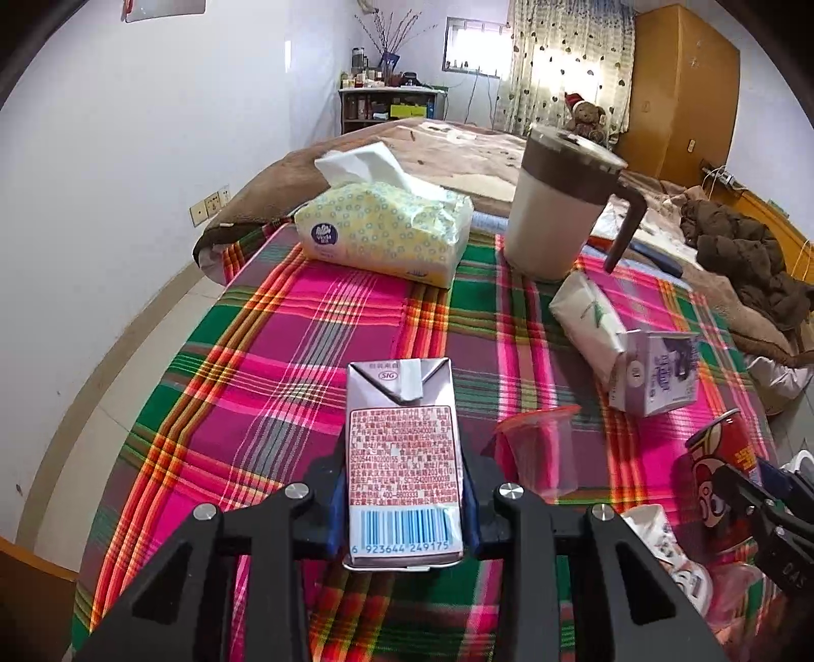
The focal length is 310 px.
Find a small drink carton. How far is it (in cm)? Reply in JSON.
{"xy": [405, 459], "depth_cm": 8.9}
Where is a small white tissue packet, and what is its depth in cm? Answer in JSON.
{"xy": [585, 316], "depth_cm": 17.9}
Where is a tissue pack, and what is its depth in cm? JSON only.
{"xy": [387, 229], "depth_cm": 21.7}
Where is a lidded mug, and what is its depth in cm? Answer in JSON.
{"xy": [560, 204], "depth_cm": 20.2}
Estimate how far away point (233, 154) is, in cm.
102.8
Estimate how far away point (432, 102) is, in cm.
160.8
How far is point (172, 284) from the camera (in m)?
0.963
